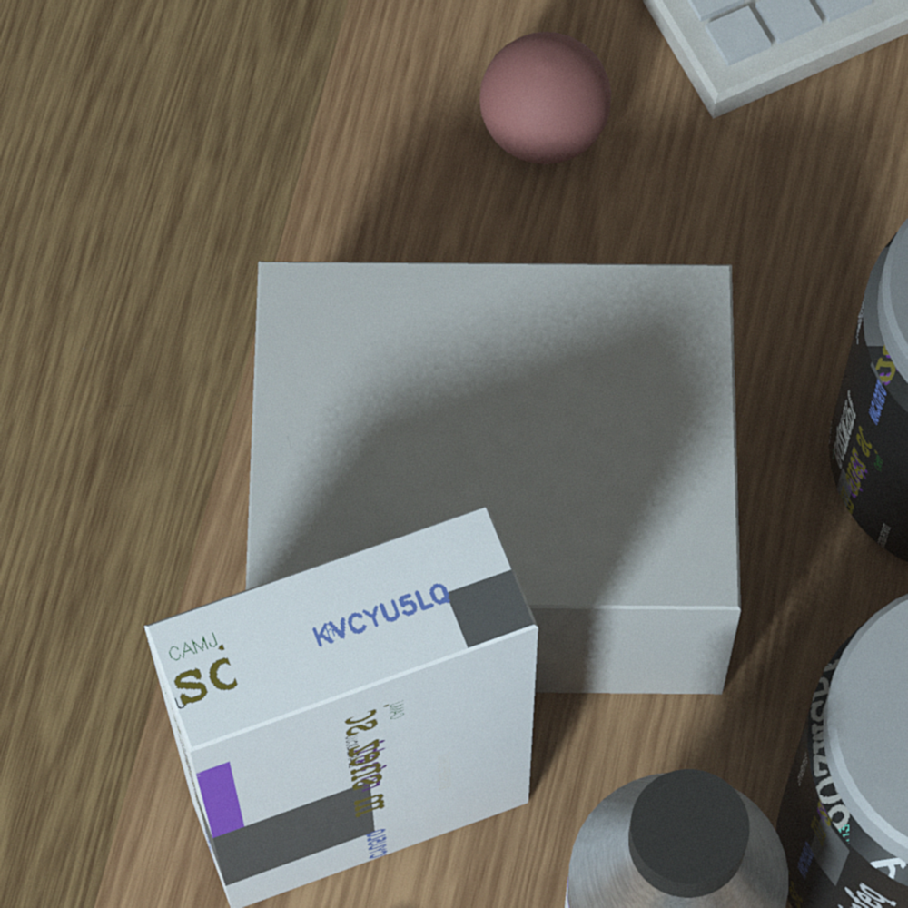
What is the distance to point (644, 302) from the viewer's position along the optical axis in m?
0.94

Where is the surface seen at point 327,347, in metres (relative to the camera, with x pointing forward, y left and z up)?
(0.939, 0.037, 0.032)

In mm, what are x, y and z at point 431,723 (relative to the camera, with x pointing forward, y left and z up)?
(858, 6, -73)

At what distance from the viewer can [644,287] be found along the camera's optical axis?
0.95 meters

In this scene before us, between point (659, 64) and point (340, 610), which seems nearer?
point (340, 610)

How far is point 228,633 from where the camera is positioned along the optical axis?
0.82m

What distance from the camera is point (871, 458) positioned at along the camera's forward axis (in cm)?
94.7

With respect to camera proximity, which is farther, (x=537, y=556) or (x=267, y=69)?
(x=267, y=69)

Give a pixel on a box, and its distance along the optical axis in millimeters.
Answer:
[353,705], 820 millimeters

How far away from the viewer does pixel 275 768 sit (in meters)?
0.84

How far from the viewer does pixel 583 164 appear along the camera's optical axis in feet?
3.44

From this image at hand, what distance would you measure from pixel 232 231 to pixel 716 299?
0.81 m

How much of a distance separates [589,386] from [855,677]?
0.14 m

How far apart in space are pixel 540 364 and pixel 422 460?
0.152ft

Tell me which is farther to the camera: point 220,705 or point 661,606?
point 661,606

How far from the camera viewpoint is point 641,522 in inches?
36.07

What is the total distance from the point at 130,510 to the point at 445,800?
0.76 metres

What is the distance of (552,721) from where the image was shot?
972mm
